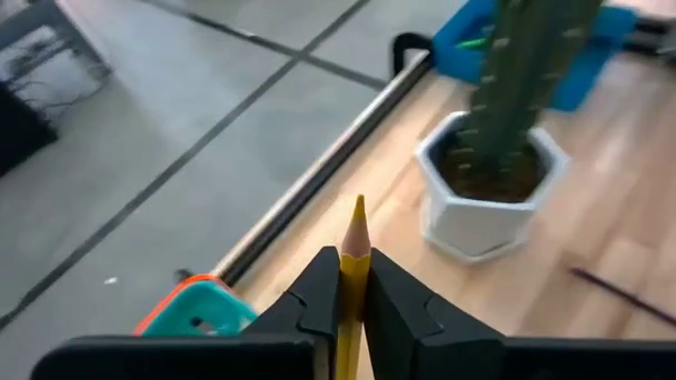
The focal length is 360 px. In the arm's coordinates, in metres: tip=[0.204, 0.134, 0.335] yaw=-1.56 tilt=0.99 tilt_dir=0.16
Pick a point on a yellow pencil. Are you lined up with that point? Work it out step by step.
Yellow pencil: pixel (356, 249)
Going straight down, the gripper lands at: (356, 266)
Error right in the picture: about 0.002 m
Error up in the picture: about -0.005 m, after correcting for the viewing angle (in raw pixels, the point is above the landing spot)
Picture right, in the arm's axes = (cos(yaw), sin(yaw)) = (cos(-1.56), sin(-1.56)) = (0.011, -1.000)
Picture up, in the arm's axes = (-sin(yaw), cos(yaw)) = (1.000, 0.011)
Move = error right * picture right + error up * picture up = 0.002 * (0.011, -1.000) + (-0.005) * (1.000, 0.011) = (-0.005, -0.002) m
Goal = tip + move = (0.204, 0.134) + (-0.005, -0.002) = (0.199, 0.132) m
Distance to move = sqrt((-0.005)^2 + (-0.002)^2) = 0.005 m
Lined up (within 0.02 m)? 0.005 < 0.02, so yes
